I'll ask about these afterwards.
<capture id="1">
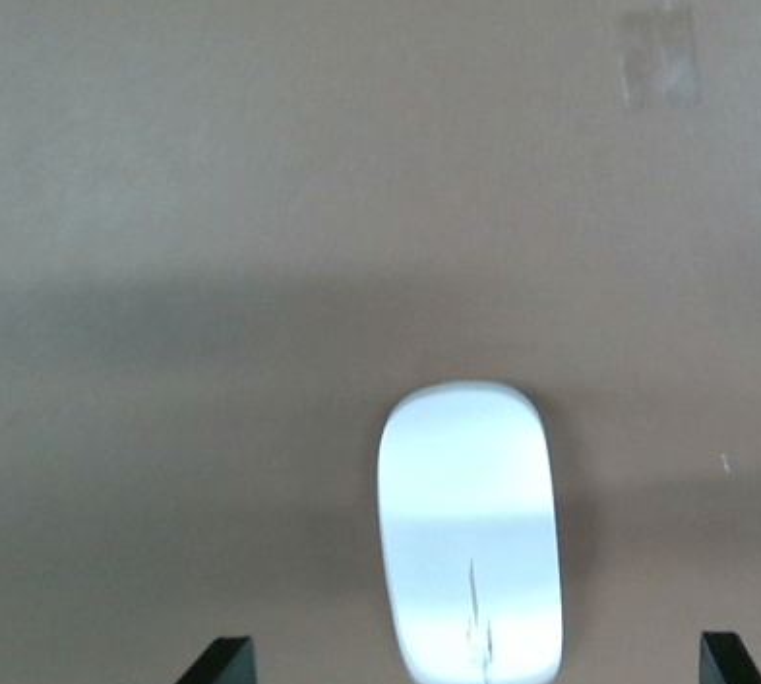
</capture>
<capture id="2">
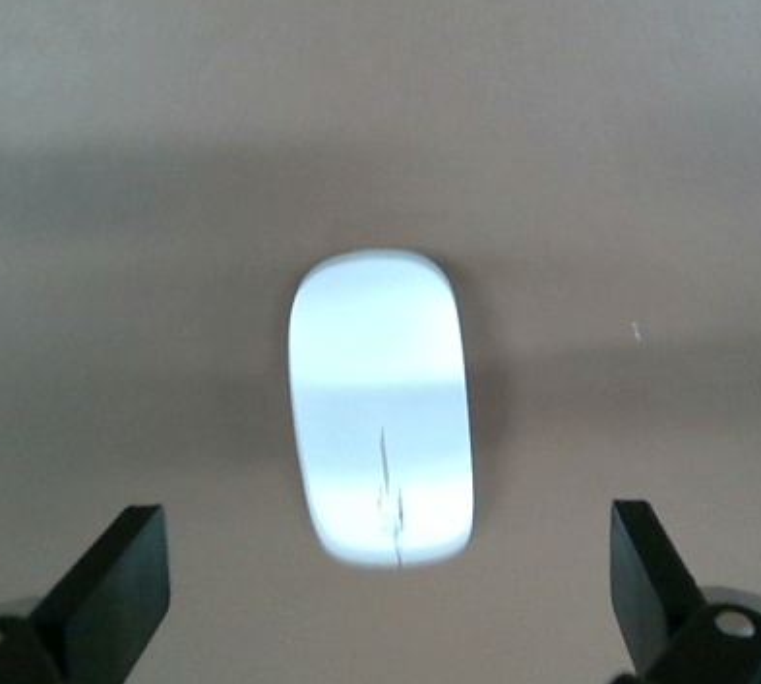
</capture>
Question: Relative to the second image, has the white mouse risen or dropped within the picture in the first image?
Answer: Dropped.

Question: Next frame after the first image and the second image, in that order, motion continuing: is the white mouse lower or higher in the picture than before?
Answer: Higher.

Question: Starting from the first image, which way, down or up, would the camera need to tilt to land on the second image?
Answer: Down.

